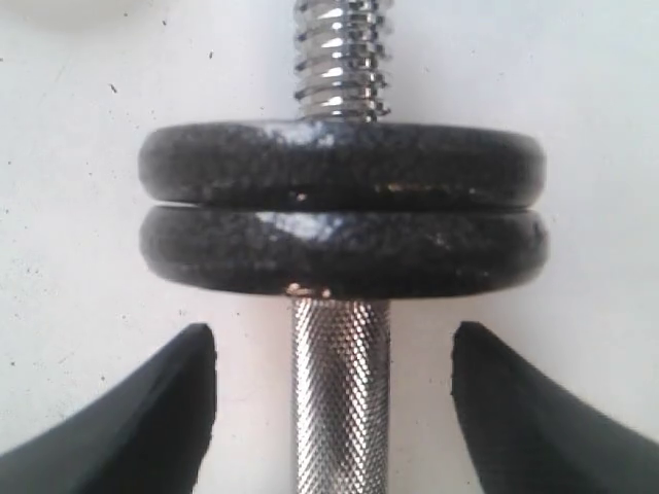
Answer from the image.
Input: Say whether the outer plate at (312, 165) is less than 3 centimetres from the pincer tips.
Output: no
